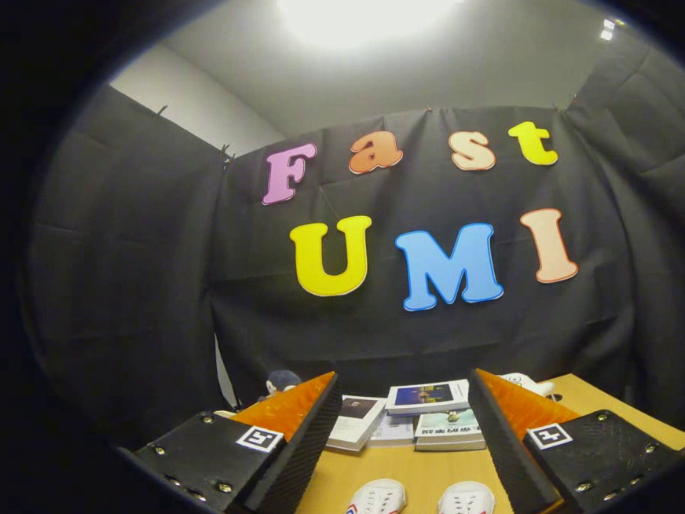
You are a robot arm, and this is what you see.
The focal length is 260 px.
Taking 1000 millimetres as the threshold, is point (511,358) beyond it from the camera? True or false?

False.

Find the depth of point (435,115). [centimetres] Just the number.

100.9

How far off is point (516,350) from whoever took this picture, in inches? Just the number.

26.6

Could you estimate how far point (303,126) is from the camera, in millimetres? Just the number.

2558

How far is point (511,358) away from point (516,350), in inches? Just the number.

1.6

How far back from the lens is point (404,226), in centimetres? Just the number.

93.3

